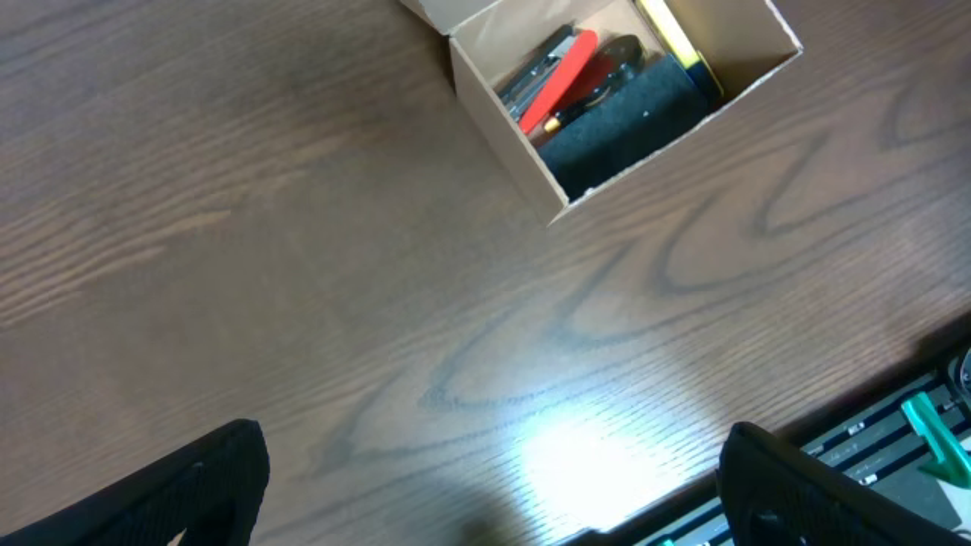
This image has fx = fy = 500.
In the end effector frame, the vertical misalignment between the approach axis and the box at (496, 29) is 3 inches up.
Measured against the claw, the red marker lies right.
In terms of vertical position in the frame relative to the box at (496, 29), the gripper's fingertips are further down.
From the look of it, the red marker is 16 inches from the camera.
